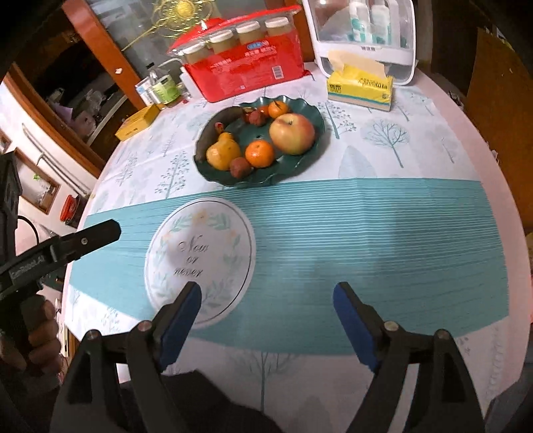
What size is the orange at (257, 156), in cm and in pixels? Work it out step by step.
True size ≈ 4.3 cm
Edge pixels: (250, 164), (270, 144)
Apparent size = sqrt((270 - 250)^2 + (164 - 144)^2) = 28 px
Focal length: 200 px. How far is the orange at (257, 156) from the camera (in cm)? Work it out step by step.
Depth = focal length * true size / apparent size = 200 * 4.3 / 28 = 30.7 cm
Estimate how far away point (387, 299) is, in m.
0.194
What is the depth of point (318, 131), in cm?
29.7
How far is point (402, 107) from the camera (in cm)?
30.5
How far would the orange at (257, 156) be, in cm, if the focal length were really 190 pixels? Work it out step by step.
Depth = focal length * true size / apparent size = 190 * 4.3 / 28 = 29.2 cm
